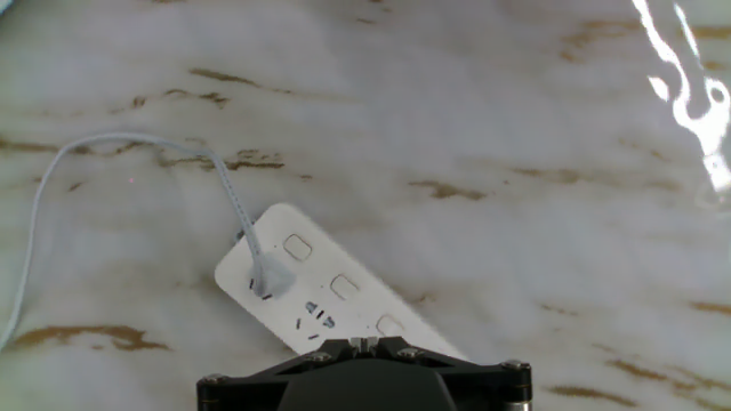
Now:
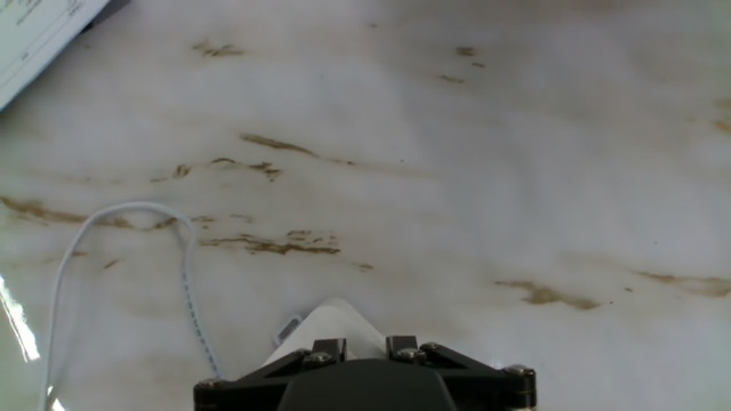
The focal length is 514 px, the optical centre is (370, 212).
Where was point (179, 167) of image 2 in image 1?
[136, 99]
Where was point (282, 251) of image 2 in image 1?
[234, 168]
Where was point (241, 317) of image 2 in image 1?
[200, 226]
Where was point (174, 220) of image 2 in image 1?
[135, 145]
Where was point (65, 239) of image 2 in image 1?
[29, 167]
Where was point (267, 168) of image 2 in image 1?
[216, 97]
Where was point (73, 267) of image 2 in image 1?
[39, 192]
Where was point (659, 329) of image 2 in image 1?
[528, 210]
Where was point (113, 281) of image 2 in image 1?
[78, 202]
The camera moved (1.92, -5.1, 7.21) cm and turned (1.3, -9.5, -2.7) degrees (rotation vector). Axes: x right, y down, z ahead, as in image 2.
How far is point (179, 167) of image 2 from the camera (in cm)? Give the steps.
In image 1: (136, 99)
Lens distortion: small
Corrected for the turn = (136, 99) rotated by (-1.3, 9.5, 2.7) degrees = (238, 109)
Parallax in x = 238 - 179 = 59 px
Pixels from centre = 238 - 370 = -132 px
Depth = (focal length · move right - pixels from centre · move ahead) / parallax = (514 · 1.92 - (-132) · 7.21) / 59 = (986.88 - (-951.72)) / 59 = 1938.6 / 59 = 32.9 cm
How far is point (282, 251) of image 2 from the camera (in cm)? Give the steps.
In image 1: (234, 168)
Lens distortion: small
Corrected for the turn = (234, 168) rotated by (-1.3, 9.5, 2.7) degrees = (324, 177)
Parallax in y = 177 - 251 = -74 px
Pixels from centre = 177 - 212 = -35 px
Depth = (focal length · move down - pixels from centre · move ahead) / parallax = (514 · (-5.1) - (-35) · 7.21) / (-74) = (-2621.4 - (-252.35)) / (-74) = -2369.05 / (-74) = 32.0 cm
